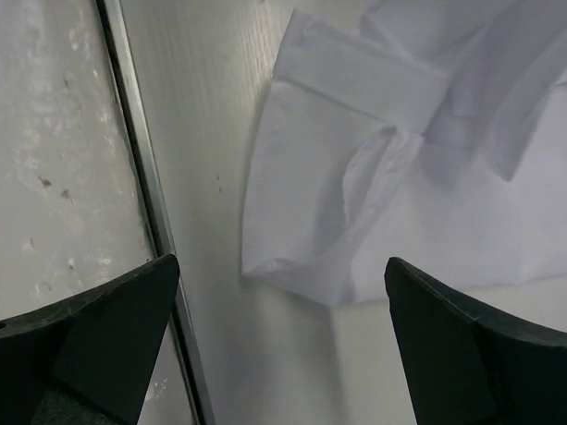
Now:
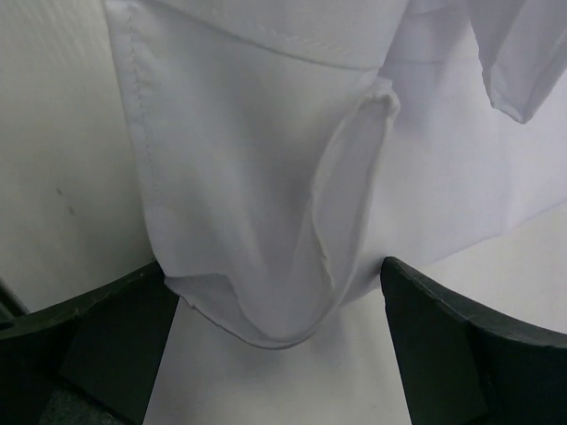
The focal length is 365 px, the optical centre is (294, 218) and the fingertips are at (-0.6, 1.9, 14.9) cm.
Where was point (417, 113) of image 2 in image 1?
[451, 177]
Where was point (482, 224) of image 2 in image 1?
[493, 271]
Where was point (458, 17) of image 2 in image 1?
[486, 121]
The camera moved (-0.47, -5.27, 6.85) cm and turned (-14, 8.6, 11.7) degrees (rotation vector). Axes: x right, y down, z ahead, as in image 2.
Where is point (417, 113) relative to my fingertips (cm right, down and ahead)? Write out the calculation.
Same point in image 1: (451, 177)
Lens distortion: small
Without the rotation = (451, 177) rotated by (14, -8.6, -11.7) degrees = (377, 60)
Disparity in y = 60 - 113 = -53 px
Pixels from centre = 60 - 218 = -158 px
Depth = (focal length × move down - pixels from centre × move ahead) / disparity = (365 × (-5.27) - (-158) × 6.85) / (-53) = (-1923.55 - (-1082.3)) / (-53) = -841.25 / (-53) = 15.9 cm
Right of the camera = (x - centre x) × depth / focal length = (417 - 294) × 15.9 / 365 = 5.4 cm
Down from the camera = (y - centre y) × depth / focal length = (113 - 218) × 15.9 / 365 = -4.6 cm
From the fingertips = (right, down, depth) - fingertips = (5.4, -4.6, 15.9) - (-0.6, 1.9, 14.9) = (6.0, -6.5, 1.0) cm
If I closed now, would that point be between the fingertips? no
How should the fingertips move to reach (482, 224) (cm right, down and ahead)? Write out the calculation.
Same point in image 1: (493, 271)
Lens distortion: small
Without the rotation = (493, 271) rotated by (14, -8.6, -11.7) degrees = (425, 148)
Disparity in y = 148 - 224 = -76 px
Pixels from centre = 148 - 218 = -70 px
Depth = (focal length × move down - pixels from centre × move ahead) / disparity = (365 × (-5.27) - (-70) × 6.85) / (-76) = (-1923.55 - (-479.5)) / (-76) = -1444.05 / (-76) = 19.0 cm
Right of the camera ≈ 10.0 cm
Down from the camera ≈ 0.3 cm
From the fingertips = (right, down, depth) - fingertips = (10.0, 0.3, 19.0) - (-0.6, 1.9, 14.9) = (10.6, -1.6, 4.1) cm
If I closed now, would that point be between the fingertips? no
